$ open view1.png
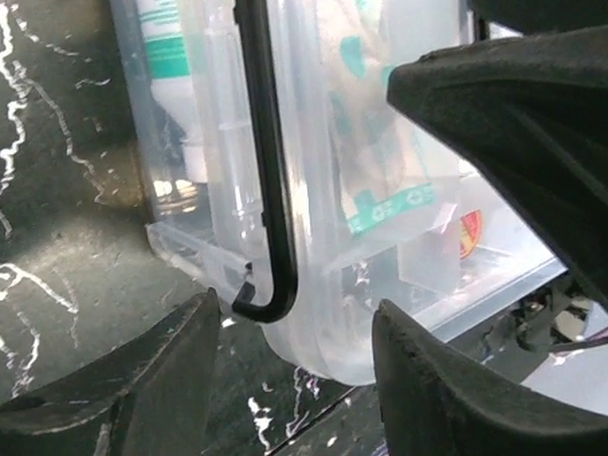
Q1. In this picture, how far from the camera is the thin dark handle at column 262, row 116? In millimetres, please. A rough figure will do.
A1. 122mm

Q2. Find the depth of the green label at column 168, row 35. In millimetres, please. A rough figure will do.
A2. 198mm

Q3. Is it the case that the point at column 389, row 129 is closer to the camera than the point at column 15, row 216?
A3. yep

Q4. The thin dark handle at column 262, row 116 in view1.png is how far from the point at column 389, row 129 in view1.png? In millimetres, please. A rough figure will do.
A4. 45mm

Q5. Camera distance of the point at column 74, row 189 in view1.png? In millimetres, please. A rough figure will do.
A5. 221mm

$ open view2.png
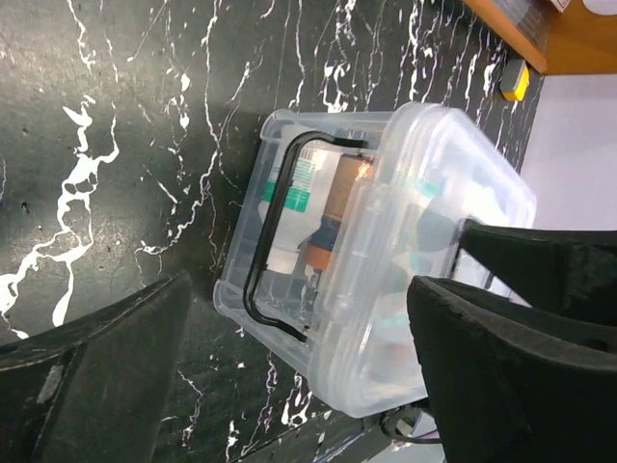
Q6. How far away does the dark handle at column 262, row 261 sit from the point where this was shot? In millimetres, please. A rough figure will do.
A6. 202mm

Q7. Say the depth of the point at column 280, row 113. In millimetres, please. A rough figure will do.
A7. 267mm

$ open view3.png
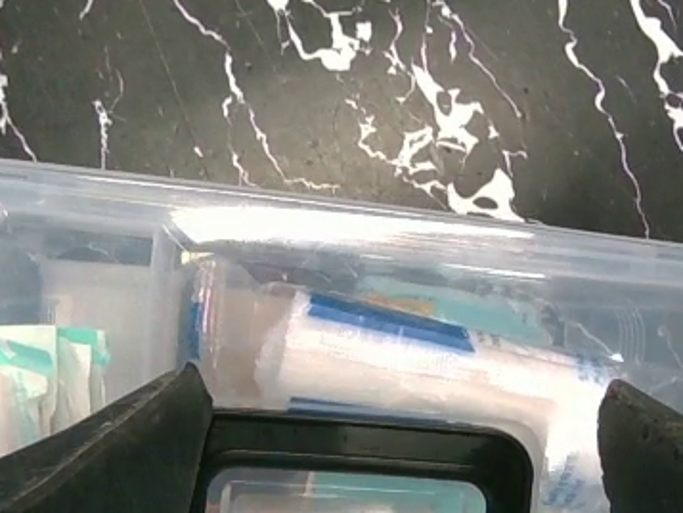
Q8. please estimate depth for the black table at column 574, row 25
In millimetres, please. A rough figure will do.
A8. 305mm

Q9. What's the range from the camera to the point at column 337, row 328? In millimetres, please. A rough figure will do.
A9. 161mm

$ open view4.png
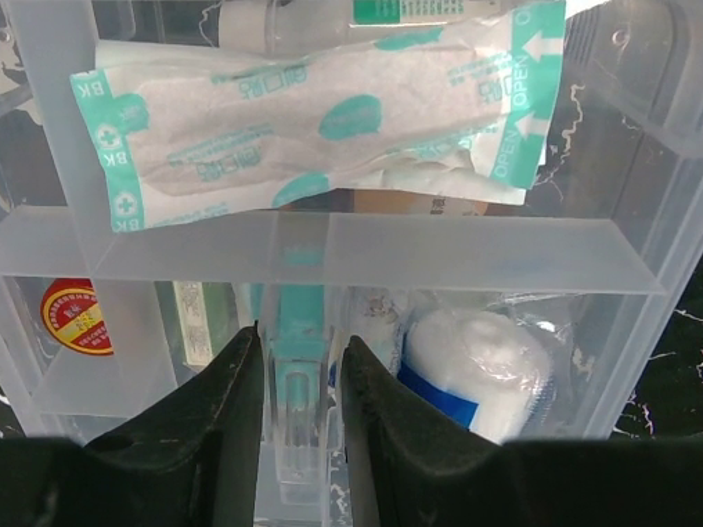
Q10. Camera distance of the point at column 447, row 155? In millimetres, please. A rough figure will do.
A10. 111mm

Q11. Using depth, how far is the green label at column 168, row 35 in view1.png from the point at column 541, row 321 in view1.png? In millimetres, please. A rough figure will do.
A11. 427mm

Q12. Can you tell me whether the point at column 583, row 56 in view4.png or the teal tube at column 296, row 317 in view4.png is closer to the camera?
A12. the teal tube at column 296, row 317 in view4.png

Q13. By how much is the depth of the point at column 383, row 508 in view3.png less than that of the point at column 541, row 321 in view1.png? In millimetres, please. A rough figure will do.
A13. 328mm

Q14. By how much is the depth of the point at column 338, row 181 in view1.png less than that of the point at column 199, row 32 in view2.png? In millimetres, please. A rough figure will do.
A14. 78mm

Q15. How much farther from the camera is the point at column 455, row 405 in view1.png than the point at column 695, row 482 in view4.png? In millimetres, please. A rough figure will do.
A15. 40mm

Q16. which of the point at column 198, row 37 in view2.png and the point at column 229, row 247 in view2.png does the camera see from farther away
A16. the point at column 229, row 247 in view2.png

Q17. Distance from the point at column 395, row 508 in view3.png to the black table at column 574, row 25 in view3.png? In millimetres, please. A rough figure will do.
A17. 225mm

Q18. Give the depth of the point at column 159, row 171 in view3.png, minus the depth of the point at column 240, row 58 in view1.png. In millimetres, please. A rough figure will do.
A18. 169mm

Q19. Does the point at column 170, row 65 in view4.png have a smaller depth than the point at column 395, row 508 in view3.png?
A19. yep

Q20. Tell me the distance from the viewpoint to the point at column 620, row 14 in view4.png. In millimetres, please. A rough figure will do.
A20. 136mm

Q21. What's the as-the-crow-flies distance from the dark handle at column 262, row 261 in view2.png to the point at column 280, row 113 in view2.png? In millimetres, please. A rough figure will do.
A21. 119mm

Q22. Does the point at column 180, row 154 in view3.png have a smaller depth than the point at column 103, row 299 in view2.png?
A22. nope

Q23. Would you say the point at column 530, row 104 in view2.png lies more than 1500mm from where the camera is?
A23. nope

